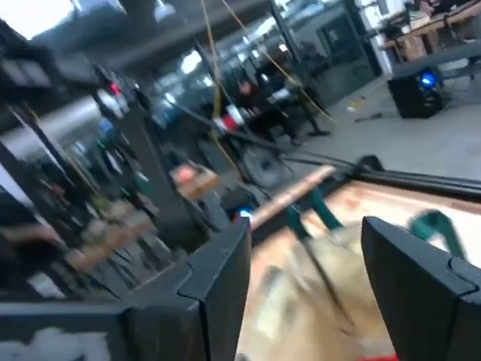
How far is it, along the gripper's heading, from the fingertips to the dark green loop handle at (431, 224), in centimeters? About 12.1 cm.
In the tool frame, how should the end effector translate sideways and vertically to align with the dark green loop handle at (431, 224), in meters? 0.101 m to the right; 0.062 m down.
